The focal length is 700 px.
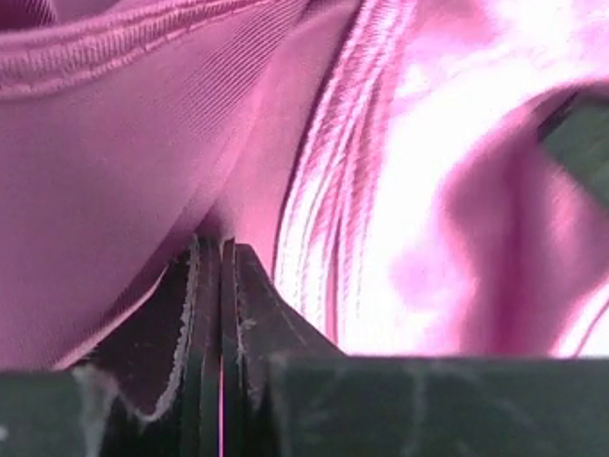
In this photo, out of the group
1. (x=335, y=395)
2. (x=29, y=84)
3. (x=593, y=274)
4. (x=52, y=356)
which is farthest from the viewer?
(x=593, y=274)

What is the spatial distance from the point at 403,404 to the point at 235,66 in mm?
89

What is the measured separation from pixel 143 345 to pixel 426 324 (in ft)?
0.352

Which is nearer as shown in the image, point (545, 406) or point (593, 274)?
point (545, 406)

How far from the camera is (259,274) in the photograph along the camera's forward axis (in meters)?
0.122

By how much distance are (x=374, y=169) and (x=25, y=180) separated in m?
0.076

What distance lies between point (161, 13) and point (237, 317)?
0.150 ft

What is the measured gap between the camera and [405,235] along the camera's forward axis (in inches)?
6.52

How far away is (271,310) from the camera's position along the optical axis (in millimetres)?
103

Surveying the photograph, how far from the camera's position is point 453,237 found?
169 mm

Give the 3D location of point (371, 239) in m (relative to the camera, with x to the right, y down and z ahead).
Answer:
(0.015, 0.002, 0.162)

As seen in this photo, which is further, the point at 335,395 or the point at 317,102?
the point at 317,102

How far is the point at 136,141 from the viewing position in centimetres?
10.8

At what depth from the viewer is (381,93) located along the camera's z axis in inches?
5.52

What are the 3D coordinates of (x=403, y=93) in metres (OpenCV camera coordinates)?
(0.020, -0.028, 0.143)

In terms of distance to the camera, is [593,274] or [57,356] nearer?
[57,356]

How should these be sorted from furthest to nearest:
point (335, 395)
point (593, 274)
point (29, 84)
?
1. point (593, 274)
2. point (29, 84)
3. point (335, 395)

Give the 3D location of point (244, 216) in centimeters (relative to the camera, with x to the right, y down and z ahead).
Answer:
(-1.2, -0.3, 14.3)

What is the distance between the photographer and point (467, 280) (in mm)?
176

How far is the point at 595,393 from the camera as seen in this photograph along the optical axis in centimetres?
3.5

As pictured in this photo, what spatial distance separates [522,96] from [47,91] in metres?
0.094

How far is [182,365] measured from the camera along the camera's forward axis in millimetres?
81

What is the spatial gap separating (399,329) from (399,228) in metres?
0.031
